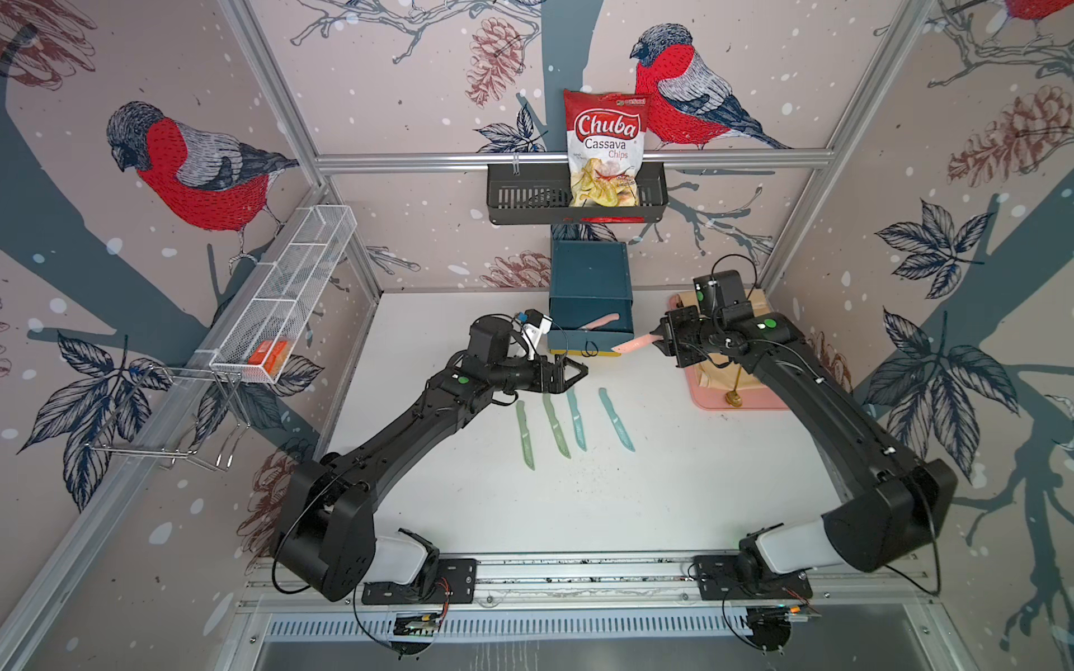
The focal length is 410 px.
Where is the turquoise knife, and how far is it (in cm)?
(606, 398), 99.1 cm
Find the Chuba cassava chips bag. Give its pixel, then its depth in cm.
(606, 132), 83.5 cm
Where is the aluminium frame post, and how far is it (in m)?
(300, 131), 0.876 m
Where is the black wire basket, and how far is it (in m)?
(521, 193), 0.958 m
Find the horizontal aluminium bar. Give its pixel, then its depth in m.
(322, 156), 0.944 m
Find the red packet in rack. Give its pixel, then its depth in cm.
(268, 354), 64.9 cm
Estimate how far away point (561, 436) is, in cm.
92.9
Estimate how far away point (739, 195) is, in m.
1.073
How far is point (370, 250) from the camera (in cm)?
117.5
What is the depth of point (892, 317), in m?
0.812
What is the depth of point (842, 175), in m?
0.951
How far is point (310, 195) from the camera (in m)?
0.946
